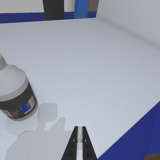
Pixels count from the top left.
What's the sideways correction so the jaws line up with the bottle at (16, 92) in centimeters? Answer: left 10.5
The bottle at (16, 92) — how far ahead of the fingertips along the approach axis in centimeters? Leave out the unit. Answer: 6.2
